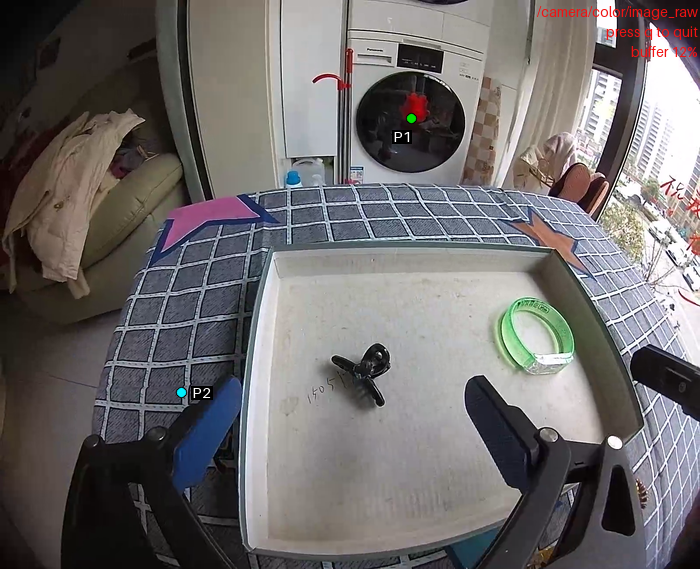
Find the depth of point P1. The distance from the camera to point P1 is 95.3cm.
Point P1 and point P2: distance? In the real scene, point P1 and point P2 are separated by 121.8cm, point to point.
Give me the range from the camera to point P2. From the viewpoint of this photo, point P2 is 16.1cm away.
